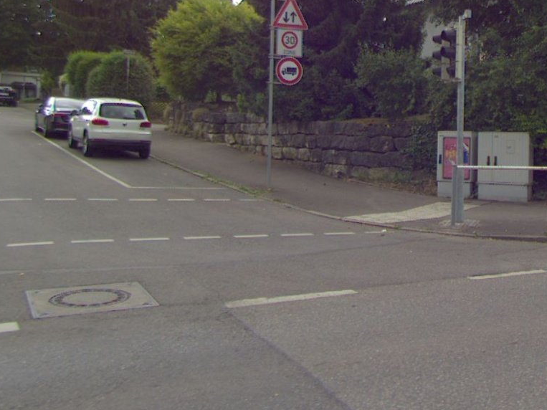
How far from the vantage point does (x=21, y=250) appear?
857 cm

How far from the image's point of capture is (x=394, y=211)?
12100 millimetres

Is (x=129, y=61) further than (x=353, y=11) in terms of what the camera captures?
Yes

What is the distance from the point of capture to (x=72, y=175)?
50.9 feet

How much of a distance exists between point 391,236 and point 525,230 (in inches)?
85.1

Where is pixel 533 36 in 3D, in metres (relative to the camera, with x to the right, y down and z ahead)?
(5.50, -3.41, 14.13)

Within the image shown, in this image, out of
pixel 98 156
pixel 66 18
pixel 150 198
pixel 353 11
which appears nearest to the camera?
pixel 150 198

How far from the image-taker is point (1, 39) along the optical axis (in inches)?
2867

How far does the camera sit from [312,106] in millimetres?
19802

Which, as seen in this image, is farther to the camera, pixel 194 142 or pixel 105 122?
pixel 194 142

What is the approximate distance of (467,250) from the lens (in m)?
8.96

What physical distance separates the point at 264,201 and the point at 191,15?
17.8 meters

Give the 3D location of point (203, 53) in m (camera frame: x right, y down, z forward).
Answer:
(-2.64, -5.64, 27.71)

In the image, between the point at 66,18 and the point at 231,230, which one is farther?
the point at 66,18

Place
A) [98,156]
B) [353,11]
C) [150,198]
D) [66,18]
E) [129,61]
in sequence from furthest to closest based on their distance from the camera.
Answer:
[66,18]
[129,61]
[353,11]
[98,156]
[150,198]

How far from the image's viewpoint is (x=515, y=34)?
14.6 m

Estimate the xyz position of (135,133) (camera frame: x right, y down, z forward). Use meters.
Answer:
(-3.89, -2.01, 21.20)

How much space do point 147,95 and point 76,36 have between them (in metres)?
20.4

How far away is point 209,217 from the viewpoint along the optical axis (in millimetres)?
11218

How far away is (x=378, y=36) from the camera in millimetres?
20778

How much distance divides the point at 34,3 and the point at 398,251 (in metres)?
65.5

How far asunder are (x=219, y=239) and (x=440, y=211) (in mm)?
4437

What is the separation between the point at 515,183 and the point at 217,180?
662 cm
